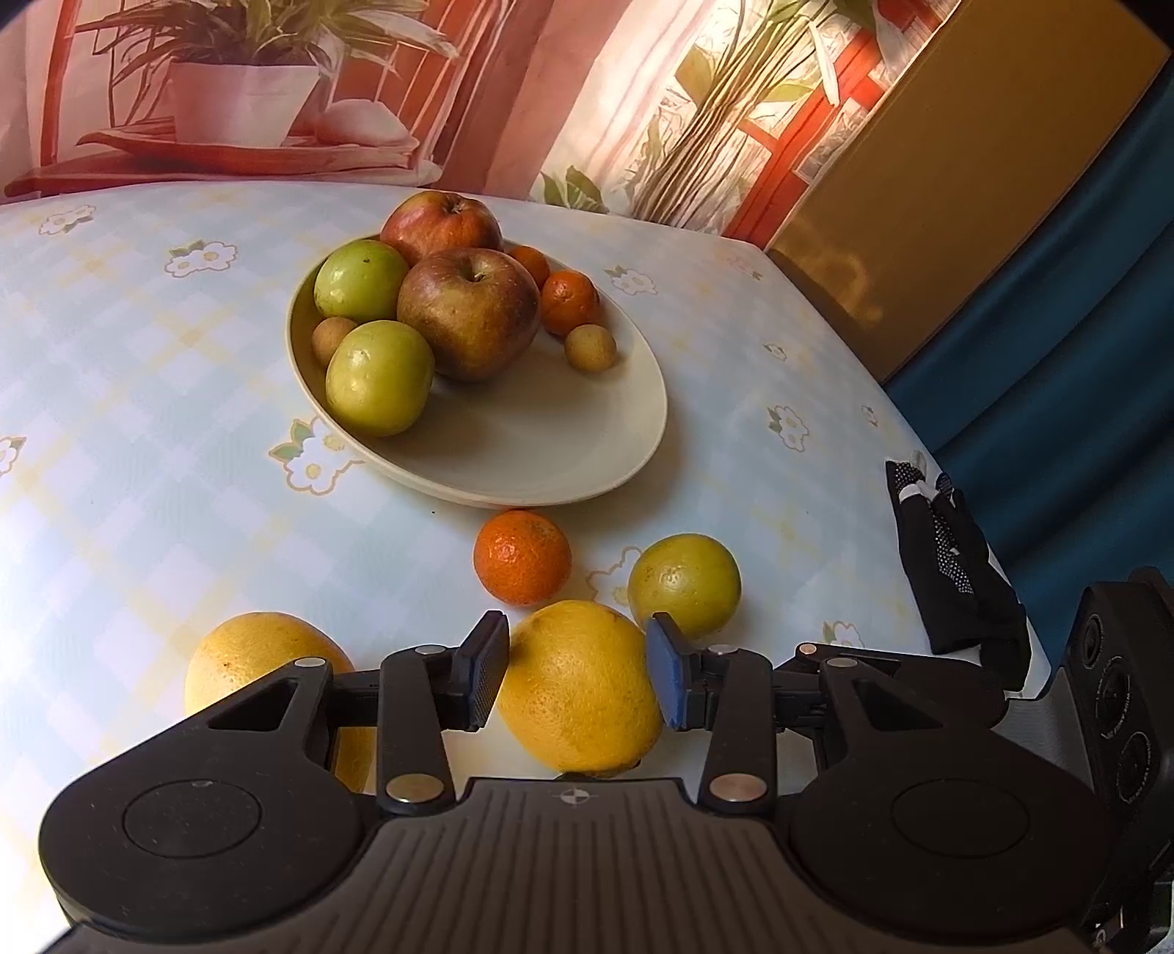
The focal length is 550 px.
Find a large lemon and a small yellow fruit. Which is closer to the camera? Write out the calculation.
Large lemon: at (577, 700), depth ≈ 14.7 cm
Small yellow fruit: at (588, 346), depth ≈ 29.2 cm
Comparison: 14.7 < 29.2
Closer: large lemon
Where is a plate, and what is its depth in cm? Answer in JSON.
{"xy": [540, 435], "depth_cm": 26.7}
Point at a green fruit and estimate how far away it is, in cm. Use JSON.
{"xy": [381, 369], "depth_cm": 19.4}
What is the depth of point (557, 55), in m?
0.403
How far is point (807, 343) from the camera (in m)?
0.487
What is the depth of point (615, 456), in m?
0.266
